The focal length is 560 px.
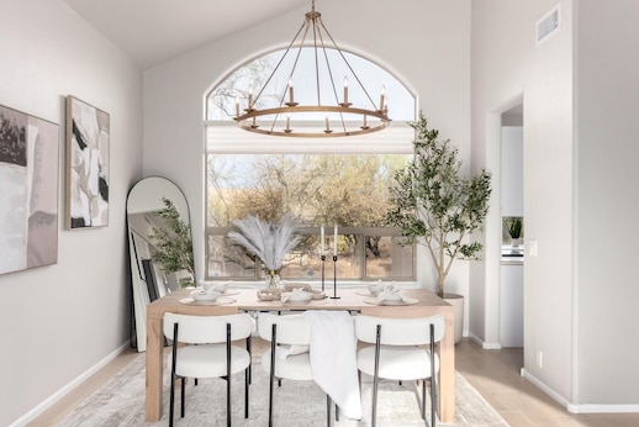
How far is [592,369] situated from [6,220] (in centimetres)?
368

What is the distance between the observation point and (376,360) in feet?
10.5

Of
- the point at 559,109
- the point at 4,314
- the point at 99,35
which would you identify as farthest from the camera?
the point at 99,35

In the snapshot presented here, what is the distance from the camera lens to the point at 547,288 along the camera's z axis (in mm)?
4065

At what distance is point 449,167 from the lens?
5592 millimetres

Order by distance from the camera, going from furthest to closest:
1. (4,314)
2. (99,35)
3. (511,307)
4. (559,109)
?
1. (511,307)
2. (99,35)
3. (559,109)
4. (4,314)

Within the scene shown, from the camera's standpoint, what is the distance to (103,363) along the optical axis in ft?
15.7

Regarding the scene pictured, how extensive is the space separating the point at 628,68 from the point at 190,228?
4.28m

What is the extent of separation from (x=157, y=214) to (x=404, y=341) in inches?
133

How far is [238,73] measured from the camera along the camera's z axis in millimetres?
6141

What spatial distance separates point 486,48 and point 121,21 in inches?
132

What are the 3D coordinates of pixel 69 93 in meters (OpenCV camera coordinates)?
(-1.80, -0.87, 4.05)

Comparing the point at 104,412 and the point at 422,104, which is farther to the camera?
the point at 422,104

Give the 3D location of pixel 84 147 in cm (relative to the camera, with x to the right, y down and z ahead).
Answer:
(-178, -50, 426)

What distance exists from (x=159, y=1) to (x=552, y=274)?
364cm

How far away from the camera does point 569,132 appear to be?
12.1ft

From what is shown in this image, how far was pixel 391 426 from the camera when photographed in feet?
11.3

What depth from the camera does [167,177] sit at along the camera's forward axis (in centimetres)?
602

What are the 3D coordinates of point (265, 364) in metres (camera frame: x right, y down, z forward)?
(-0.32, 0.90, 3.41)

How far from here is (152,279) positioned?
550 cm

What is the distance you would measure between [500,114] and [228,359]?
144 inches

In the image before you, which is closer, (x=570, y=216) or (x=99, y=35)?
(x=570, y=216)

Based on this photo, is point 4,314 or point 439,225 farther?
point 439,225
